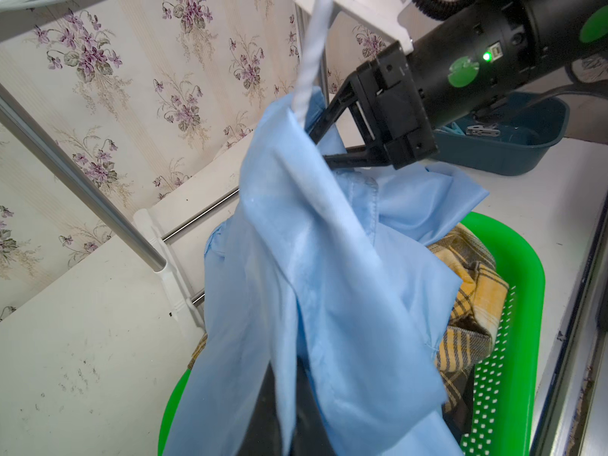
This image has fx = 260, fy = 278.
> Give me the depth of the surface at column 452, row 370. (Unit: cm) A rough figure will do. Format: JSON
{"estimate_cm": 24}
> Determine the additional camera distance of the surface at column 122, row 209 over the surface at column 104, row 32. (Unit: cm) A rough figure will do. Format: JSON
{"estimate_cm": 13}
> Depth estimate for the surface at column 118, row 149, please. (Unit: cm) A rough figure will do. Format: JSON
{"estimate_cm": 52}
